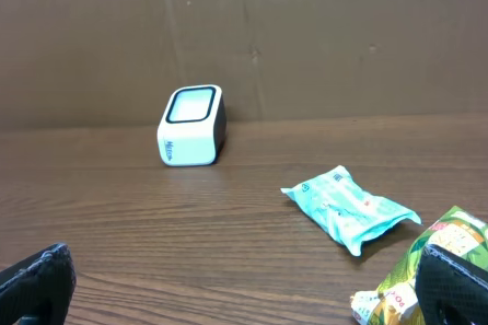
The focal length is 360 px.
The forward distance from the fingertips along the tool axis to the teal packet at (353, 215) is 21.5 centimetres.
The approach depth from the fingertips to the green packet at (385, 308) is about 9.3 centimetres.
The lateral and vertical move bringing the gripper in line with the green packet at (385, 308) is 9.4 centimetres right and 13.1 centimetres down.
Relative to my fingers, the teal packet at (353, 215) is on my right.
